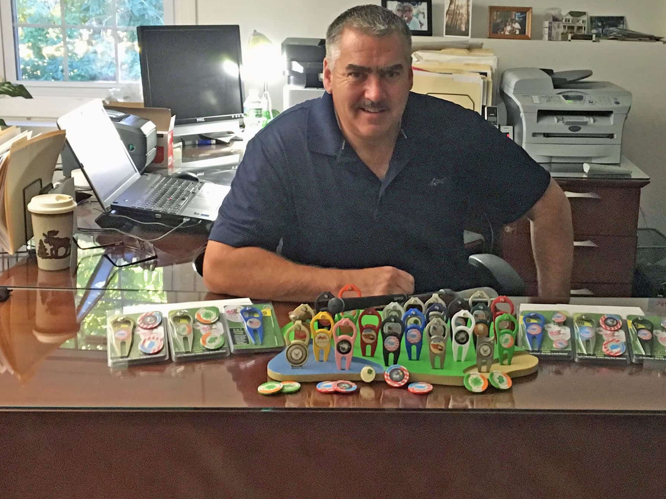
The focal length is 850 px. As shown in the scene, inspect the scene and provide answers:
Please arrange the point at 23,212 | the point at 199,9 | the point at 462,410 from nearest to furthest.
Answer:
the point at 462,410 < the point at 23,212 < the point at 199,9

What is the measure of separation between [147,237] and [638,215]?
1.85m

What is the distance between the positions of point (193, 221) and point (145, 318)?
2.90 ft

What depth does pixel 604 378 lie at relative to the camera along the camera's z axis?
1.24 metres

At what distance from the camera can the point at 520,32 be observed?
11.6ft

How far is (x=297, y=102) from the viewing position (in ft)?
10.7

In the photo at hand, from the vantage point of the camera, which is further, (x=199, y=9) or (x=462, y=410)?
(x=199, y=9)

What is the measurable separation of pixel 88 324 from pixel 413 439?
2.04 ft

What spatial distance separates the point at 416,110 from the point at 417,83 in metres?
1.23

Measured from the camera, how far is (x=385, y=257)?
6.36ft

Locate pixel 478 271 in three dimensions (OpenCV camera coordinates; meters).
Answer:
(0.35, 0.05, 2.05)

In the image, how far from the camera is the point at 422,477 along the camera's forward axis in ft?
3.87

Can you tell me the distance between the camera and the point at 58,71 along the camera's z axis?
149 inches

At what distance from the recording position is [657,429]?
116 cm

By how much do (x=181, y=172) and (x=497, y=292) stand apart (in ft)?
4.07

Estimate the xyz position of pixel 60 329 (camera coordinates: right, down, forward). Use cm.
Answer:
(-46, 13, 145)

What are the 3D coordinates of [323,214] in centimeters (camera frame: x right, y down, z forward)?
(-2, -8, 190)

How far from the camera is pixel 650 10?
3.53 metres

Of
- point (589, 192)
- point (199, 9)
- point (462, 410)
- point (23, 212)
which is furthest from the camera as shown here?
point (199, 9)

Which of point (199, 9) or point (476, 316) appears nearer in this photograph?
point (476, 316)

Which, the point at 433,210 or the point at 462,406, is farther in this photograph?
the point at 433,210

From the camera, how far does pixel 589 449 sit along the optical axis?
117 cm

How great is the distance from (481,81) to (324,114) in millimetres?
1413
